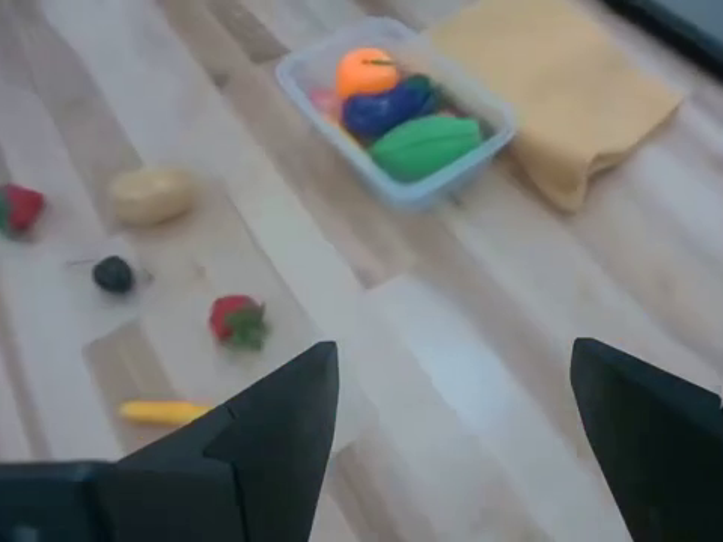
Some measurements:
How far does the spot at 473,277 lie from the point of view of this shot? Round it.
35cm
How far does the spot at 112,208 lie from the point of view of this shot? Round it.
40cm
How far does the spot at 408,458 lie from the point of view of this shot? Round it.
29cm
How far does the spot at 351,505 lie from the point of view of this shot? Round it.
28cm
